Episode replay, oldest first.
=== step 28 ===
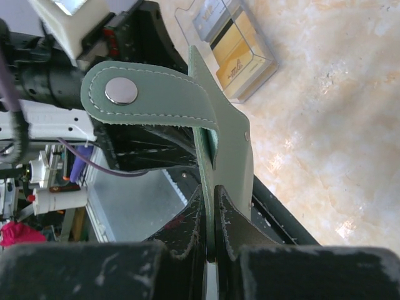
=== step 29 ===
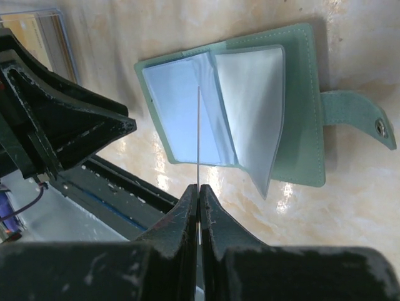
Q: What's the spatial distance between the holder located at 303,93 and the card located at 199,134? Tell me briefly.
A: I get 0.104 m.
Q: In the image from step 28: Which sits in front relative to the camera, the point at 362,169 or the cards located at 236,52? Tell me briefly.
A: The closer one is the point at 362,169.
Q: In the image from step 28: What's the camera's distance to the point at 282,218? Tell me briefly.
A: Around 0.384 m.
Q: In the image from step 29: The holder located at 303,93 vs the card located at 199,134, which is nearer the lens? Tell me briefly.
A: the holder
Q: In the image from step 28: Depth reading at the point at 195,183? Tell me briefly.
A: Around 0.525 m.
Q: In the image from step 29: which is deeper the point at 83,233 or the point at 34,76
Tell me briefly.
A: the point at 83,233
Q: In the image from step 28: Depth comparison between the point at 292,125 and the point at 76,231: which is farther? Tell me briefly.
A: The point at 76,231 is more distant.
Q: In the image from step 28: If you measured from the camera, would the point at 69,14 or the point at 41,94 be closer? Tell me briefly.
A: The point at 69,14 is nearer the lens.
